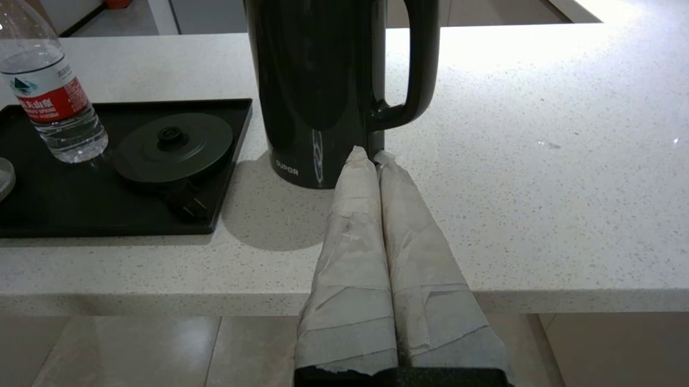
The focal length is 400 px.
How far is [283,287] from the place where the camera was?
34.6 cm

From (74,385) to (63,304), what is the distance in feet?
3.49

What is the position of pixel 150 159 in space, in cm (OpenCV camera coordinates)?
(-22.2, -3.8, 44.9)

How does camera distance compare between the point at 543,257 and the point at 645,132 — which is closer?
the point at 543,257

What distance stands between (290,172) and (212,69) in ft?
1.07

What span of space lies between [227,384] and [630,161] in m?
1.14

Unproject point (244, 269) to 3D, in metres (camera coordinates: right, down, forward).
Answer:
(-0.093, 0.070, 0.362)

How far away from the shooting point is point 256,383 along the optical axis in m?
1.14

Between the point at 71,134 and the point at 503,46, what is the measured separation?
2.142ft

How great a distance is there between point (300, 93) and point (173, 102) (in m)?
0.29

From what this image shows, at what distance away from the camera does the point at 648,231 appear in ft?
1.23

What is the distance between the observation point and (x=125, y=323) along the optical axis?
1296 millimetres

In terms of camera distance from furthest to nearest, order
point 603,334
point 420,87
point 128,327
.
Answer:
point 128,327 → point 603,334 → point 420,87

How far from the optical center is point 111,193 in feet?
1.44

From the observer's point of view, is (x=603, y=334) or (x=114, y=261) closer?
(x=114, y=261)

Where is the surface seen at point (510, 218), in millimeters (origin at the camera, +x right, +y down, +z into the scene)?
(165, 25, 392)

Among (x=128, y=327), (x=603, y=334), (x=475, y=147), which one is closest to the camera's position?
(x=475, y=147)

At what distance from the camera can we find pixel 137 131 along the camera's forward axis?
49.0cm

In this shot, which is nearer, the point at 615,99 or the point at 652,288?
the point at 652,288

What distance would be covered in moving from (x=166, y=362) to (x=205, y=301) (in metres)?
1.03

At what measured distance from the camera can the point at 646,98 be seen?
21.30 inches

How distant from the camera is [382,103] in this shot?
384mm

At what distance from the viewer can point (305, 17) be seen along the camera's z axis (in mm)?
314
